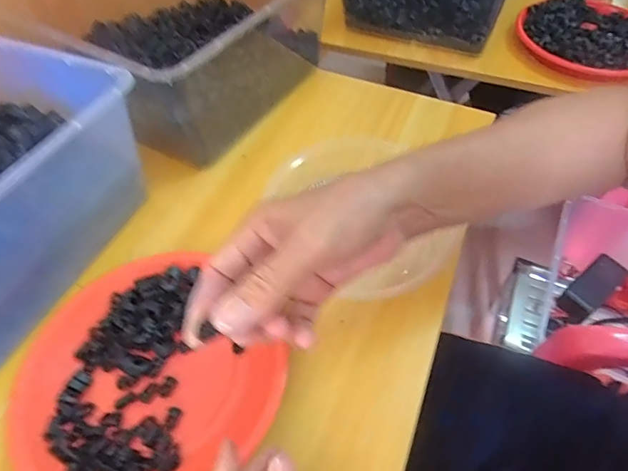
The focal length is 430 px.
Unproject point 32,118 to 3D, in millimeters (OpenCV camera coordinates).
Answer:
(-280, -120, 447)

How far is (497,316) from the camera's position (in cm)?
93.0

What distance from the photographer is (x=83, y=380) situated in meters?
0.366

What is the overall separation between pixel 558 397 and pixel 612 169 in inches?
9.23

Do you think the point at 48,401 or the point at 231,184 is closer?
the point at 48,401

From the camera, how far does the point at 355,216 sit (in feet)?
0.783

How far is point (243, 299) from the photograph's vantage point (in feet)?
0.763

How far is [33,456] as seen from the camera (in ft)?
1.060

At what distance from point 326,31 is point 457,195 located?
55.9 centimetres

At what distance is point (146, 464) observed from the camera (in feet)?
1.084

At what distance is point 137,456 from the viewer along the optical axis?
33.5 cm

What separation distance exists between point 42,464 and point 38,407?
0.042 m

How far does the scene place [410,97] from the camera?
568 millimetres

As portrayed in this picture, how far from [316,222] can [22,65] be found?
364 millimetres

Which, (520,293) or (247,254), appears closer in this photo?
(247,254)

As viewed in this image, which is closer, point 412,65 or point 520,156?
point 520,156

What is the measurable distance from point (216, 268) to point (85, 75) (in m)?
0.252

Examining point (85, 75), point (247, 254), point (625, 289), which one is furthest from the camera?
point (625, 289)

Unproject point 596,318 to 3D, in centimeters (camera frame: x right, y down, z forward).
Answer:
(48.5, 14.1, 71.1)

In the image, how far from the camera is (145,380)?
36.5 centimetres

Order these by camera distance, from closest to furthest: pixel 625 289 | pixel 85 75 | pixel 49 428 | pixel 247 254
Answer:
pixel 247 254
pixel 49 428
pixel 85 75
pixel 625 289

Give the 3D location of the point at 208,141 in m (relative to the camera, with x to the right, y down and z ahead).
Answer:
(-0.111, -0.103, 0.464)

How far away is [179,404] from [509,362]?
1.072 feet
